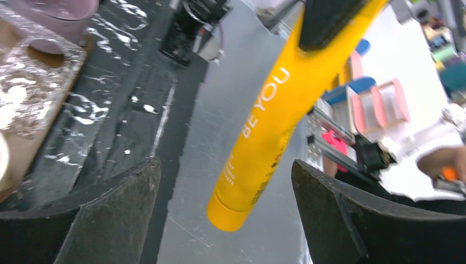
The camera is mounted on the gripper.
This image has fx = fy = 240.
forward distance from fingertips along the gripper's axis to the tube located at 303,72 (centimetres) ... 0.7
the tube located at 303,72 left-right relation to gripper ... right
